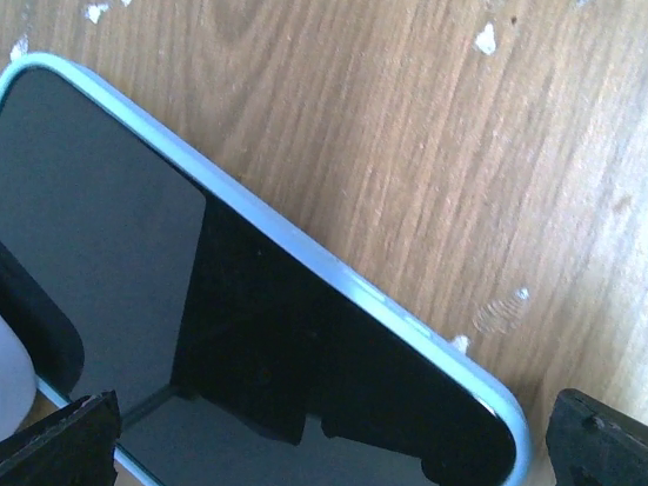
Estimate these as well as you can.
the point at x=510, y=239 depth estimate ... 3.9 inches.
less depth (the point at x=599, y=333 vs the point at x=79, y=338) ... The point at x=599, y=333.
d(the point at x=362, y=19, the point at x=425, y=120) ... 1.0 inches.
Distance (the point at x=519, y=445, the point at x=79, y=338) ... 4.3 inches.
